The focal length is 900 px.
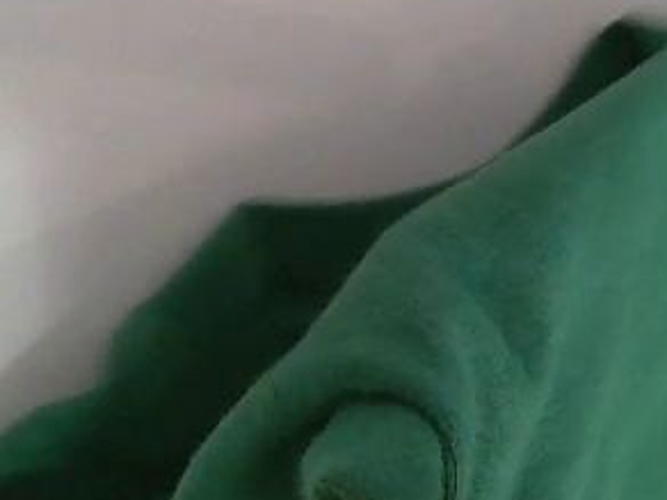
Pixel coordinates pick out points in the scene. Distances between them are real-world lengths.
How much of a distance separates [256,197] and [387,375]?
0.316 ft

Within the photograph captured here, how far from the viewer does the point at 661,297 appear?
0.732 feet

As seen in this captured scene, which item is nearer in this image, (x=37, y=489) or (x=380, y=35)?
(x=37, y=489)

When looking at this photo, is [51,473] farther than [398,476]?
Yes

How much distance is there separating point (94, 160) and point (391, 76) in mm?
74

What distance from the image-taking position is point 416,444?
92 millimetres

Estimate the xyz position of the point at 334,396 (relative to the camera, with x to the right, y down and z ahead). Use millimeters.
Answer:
(0, 17, 106)

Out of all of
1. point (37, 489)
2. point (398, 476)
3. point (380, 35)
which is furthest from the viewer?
point (380, 35)

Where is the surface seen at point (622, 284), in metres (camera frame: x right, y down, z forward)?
(0.068, 0.008, 0.208)

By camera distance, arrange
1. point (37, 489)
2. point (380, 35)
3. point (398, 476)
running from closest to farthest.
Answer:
point (398, 476) < point (37, 489) < point (380, 35)

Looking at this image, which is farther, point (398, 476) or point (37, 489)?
point (37, 489)

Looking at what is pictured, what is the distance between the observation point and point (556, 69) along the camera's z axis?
0.243 metres

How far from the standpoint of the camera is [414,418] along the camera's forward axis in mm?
98

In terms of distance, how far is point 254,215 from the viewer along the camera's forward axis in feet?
0.625

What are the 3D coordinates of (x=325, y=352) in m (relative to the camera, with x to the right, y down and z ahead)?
(-0.001, 0.012, 0.109)

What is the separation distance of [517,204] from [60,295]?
0.087 m

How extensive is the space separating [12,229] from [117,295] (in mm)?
23

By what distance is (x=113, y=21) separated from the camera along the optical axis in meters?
0.176

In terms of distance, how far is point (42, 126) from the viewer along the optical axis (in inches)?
6.67

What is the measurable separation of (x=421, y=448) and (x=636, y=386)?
14.8 centimetres

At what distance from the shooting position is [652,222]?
8.48 inches

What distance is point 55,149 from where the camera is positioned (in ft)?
0.561

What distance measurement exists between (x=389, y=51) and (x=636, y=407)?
0.359 feet
